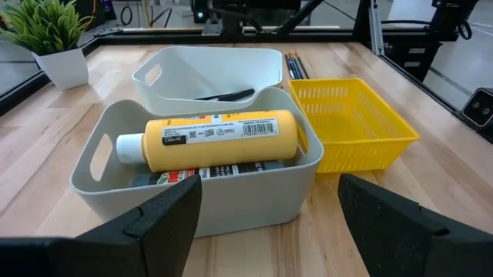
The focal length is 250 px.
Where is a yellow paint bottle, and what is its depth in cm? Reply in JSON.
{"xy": [223, 138], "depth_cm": 22.2}
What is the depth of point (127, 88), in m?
0.474
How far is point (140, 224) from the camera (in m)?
0.063
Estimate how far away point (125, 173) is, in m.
0.247
